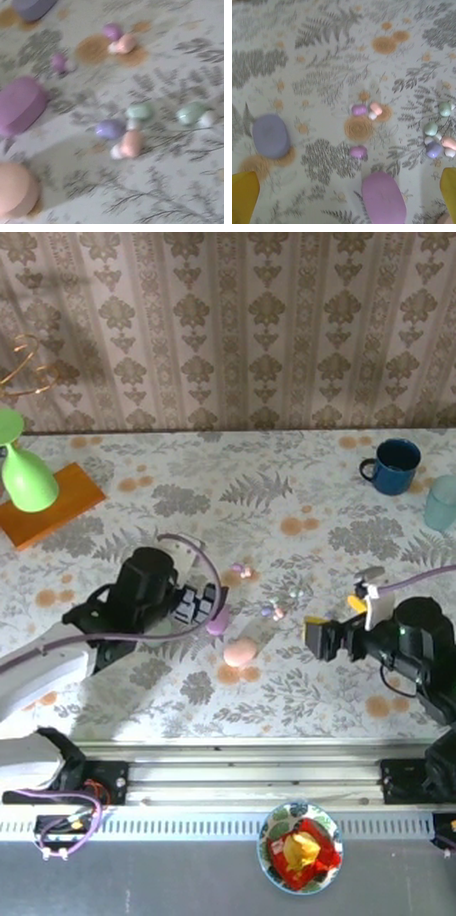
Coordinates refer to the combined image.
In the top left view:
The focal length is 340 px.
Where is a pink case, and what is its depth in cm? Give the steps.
Position in the image: (0, 188)
Endpoints: (0, 161), (0, 218)
Size in pixels = 218 - 161 = 57 px
Physical size ≈ 4.2 cm
Depth = focal length * physical size / size in pixels = 340 * 4.2 / 57 = 25.1 cm
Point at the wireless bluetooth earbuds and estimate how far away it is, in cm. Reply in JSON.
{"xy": [132, 142], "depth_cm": 25.8}
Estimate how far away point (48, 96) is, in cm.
33.2
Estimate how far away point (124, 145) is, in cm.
25.9
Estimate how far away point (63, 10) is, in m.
0.407
